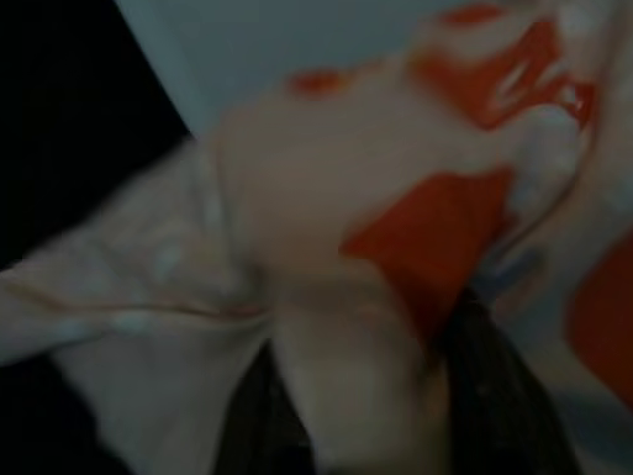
* **camera-to-spot at (389, 299) distance:** 0.076 meters
* **the spot at (543, 122) distance from lens:** 0.101 meters
* **the spot at (478, 159) distance from viewpoint:** 0.094 meters
* **sensor-to-spot at (584, 181) distance:** 0.097 meters
* **depth at the spot at (78, 267):** 0.127 meters
* **depth of the spot at (359, 238):** 0.080 meters
